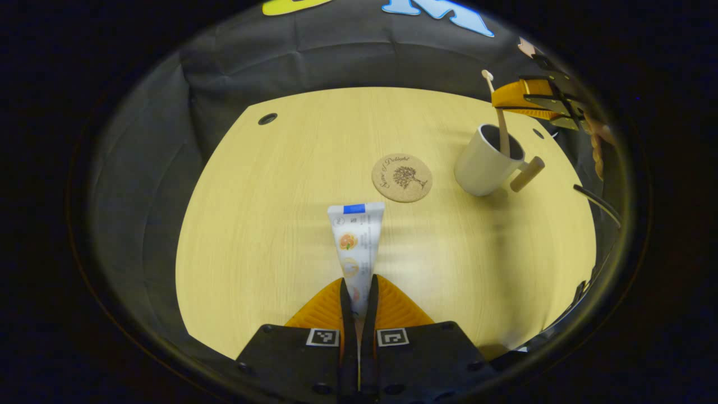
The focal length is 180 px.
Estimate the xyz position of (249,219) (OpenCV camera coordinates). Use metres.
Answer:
(-0.221, 0.037, 0.310)

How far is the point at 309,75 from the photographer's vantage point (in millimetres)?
536

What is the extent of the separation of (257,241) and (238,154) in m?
0.312

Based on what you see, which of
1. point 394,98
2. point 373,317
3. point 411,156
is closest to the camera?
point 373,317

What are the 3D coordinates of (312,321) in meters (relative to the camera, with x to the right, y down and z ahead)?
(-0.026, 0.075, 0.077)

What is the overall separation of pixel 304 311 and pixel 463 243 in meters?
0.290

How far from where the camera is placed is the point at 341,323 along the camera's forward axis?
7.6 centimetres

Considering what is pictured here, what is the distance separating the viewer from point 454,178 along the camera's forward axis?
342 mm

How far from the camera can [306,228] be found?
0.301m

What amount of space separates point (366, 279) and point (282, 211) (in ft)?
0.825

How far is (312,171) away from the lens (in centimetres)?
36.1

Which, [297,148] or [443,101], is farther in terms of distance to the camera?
[443,101]

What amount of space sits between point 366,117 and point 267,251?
451 millimetres

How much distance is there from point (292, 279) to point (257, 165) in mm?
314

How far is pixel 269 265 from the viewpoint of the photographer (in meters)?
0.268

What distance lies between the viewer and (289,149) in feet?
1.312

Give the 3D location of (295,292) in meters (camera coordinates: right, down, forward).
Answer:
(-0.105, 0.166, 0.246)

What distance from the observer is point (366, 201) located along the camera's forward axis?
1.056 ft

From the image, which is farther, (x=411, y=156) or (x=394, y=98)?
(x=394, y=98)

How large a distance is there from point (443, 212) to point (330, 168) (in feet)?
0.816

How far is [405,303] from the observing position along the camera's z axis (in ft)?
0.313

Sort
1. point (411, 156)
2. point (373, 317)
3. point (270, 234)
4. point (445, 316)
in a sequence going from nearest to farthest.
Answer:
point (373, 317) < point (445, 316) < point (270, 234) < point (411, 156)
